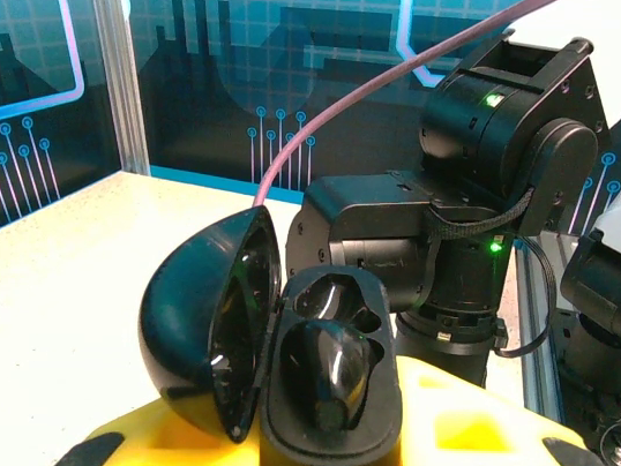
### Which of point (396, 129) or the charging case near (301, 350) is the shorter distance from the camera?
The charging case near (301, 350) is nearer the lens.

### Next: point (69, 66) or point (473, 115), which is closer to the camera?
It looks like point (473, 115) is nearer.

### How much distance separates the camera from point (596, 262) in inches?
About 14.0 inches.

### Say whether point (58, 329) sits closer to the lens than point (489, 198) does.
No.

